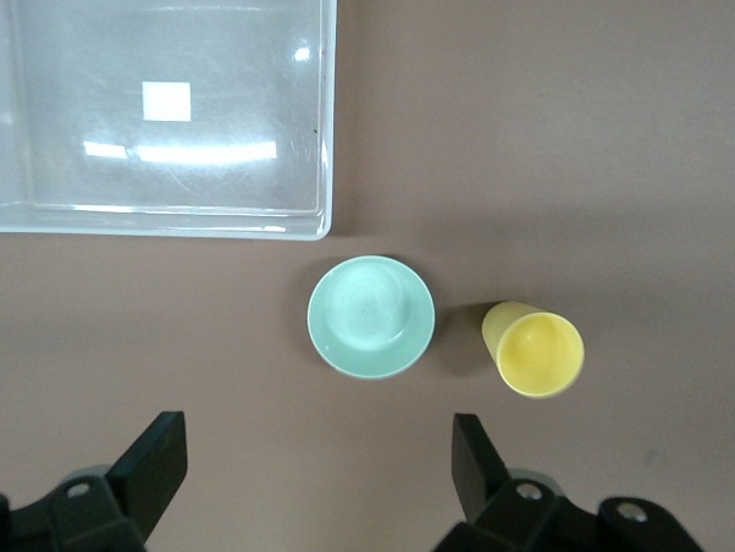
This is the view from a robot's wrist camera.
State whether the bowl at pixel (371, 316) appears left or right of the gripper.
Looks like right.
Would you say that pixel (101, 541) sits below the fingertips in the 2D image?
Yes.
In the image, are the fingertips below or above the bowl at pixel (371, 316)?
The fingertips appear below the bowl at pixel (371, 316) in the image.
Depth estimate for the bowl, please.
That's 0.488 m.
